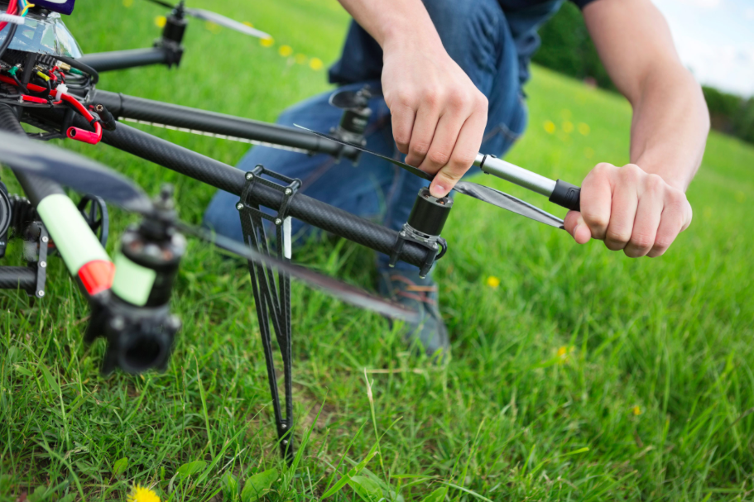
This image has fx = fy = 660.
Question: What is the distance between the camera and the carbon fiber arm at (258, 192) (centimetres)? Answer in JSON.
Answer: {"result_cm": 49.2}

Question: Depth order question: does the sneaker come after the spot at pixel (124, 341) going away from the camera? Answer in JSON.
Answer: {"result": true}

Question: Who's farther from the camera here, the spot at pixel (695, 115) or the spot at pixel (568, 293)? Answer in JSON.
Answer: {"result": "spot at pixel (568, 293)"}

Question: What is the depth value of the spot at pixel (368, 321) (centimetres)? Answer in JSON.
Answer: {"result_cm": 77.0}

